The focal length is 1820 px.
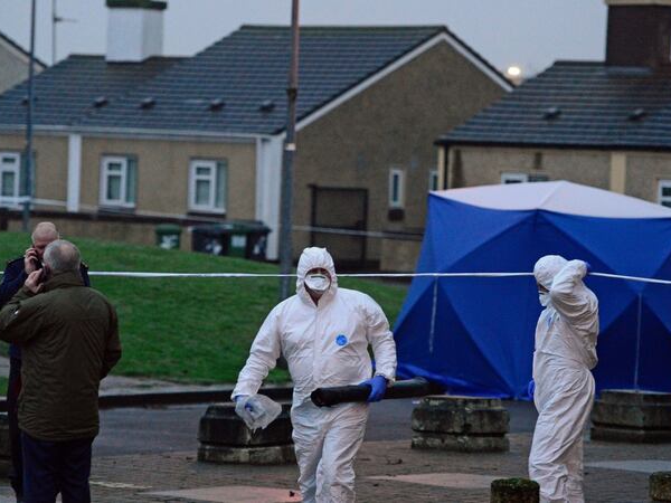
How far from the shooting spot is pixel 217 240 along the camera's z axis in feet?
127

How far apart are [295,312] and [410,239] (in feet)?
101

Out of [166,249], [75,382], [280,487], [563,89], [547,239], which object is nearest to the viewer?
[75,382]

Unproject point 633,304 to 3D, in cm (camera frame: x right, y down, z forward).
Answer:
(378, 67, 2306)

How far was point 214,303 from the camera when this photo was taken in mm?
26519

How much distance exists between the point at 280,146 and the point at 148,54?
911cm

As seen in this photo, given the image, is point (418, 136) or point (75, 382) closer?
point (75, 382)

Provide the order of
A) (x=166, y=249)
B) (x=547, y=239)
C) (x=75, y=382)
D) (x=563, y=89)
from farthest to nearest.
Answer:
1. (x=563, y=89)
2. (x=166, y=249)
3. (x=547, y=239)
4. (x=75, y=382)

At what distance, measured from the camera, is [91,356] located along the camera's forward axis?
928 centimetres

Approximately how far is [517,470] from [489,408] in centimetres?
150

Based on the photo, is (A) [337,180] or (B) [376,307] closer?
(B) [376,307]

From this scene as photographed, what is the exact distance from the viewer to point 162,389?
21.2 m

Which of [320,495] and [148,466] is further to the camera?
[148,466]

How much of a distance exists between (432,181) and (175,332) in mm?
25748

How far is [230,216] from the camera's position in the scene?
4586 cm

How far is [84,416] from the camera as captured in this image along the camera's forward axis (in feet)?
30.4

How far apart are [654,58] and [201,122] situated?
1197cm

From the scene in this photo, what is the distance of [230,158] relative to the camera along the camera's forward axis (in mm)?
46013

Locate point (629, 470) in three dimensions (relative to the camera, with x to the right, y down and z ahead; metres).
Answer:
(2.47, 1.84, 15.32)

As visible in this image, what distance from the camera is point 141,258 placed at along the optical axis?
1139 inches

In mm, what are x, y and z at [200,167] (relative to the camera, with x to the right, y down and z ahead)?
(-3475, -2177, 46788)

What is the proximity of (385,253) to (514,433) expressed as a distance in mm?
23361

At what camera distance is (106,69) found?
52546 mm
